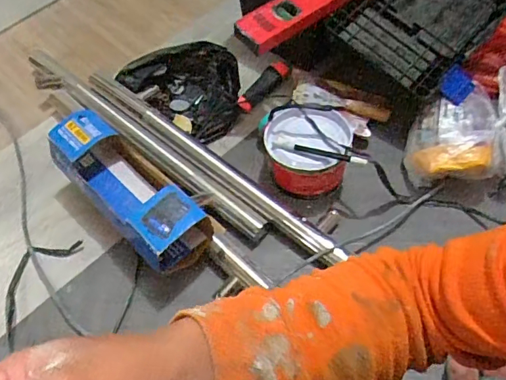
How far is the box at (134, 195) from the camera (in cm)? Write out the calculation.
Opposite edges: (59, 122), (198, 260)
Real size ~ 29.1 cm
Size in pixels = sqrt((198 - 59)**2 + (260 - 122)**2) = 196 px
Focal length ~ 470 px
Distance from the camera = focal length * real size / size in pixels = 470 * 29.1 / 196 = 69.8 cm
